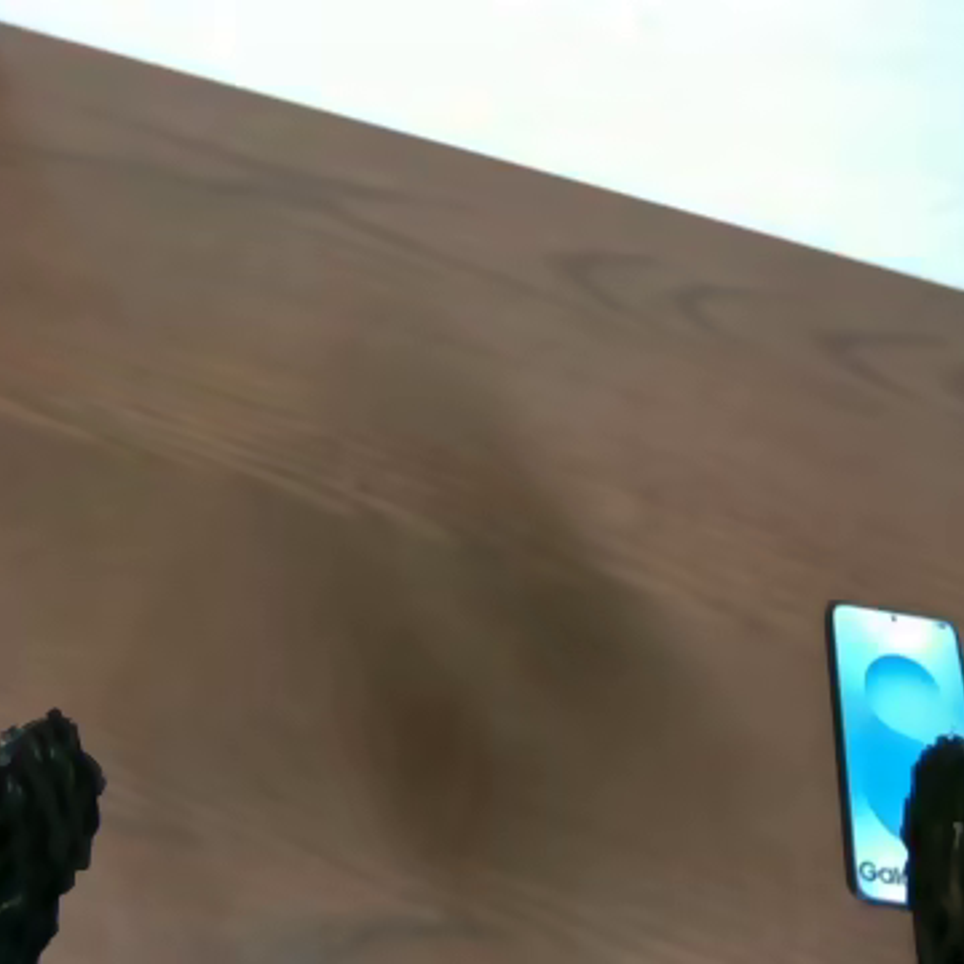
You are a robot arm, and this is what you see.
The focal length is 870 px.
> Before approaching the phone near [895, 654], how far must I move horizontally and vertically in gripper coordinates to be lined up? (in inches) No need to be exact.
right: 9 in, down: 9 in
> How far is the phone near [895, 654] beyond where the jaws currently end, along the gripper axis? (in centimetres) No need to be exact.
32 cm
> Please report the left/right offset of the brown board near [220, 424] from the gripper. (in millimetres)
left: 162 mm
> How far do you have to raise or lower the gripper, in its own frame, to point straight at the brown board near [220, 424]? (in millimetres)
down: 120 mm
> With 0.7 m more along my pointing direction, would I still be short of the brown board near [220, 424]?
no
